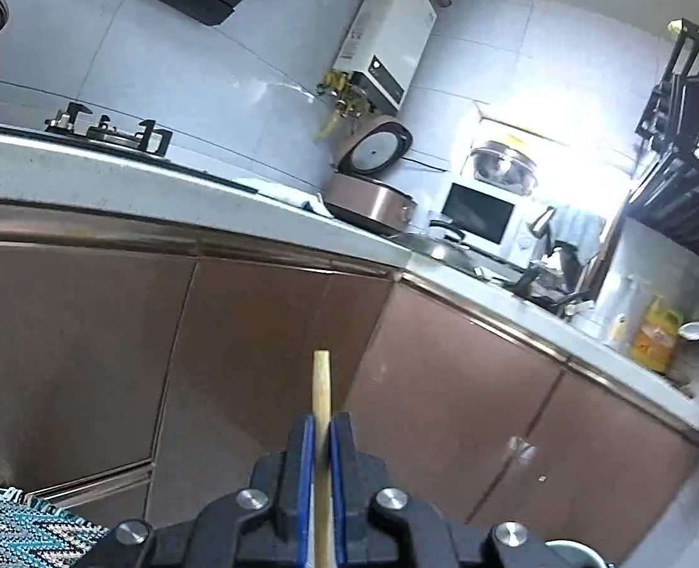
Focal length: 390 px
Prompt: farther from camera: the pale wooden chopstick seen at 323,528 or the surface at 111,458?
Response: surface at 111,458

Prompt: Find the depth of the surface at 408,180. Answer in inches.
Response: 60

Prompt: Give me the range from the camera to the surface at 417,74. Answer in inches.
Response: 59

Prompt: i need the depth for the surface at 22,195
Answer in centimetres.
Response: 21

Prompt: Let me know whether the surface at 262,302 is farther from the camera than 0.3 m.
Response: Yes.

